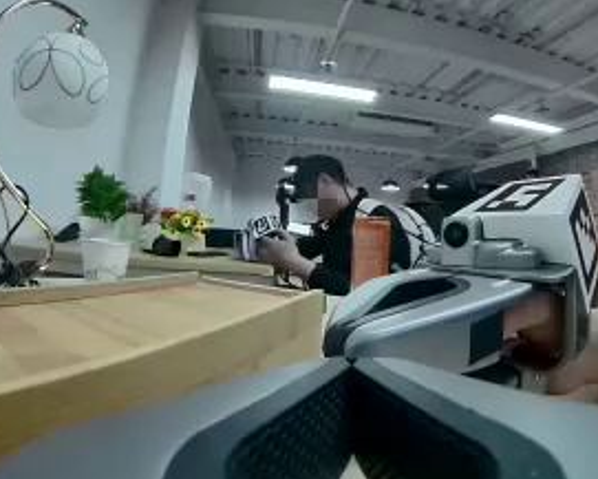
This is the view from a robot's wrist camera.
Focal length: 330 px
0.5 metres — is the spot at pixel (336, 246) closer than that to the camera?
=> no
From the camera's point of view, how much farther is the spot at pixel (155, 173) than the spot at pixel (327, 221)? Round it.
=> It's 0.9 metres farther away.
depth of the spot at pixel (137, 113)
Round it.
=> It's 2.2 metres away.
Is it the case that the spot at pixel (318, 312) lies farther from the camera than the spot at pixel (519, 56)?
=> no
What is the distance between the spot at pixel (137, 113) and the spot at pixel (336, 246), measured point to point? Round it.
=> Roughly 1.9 metres in a straight line.
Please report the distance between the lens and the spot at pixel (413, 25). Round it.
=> The depth is 2.4 metres.
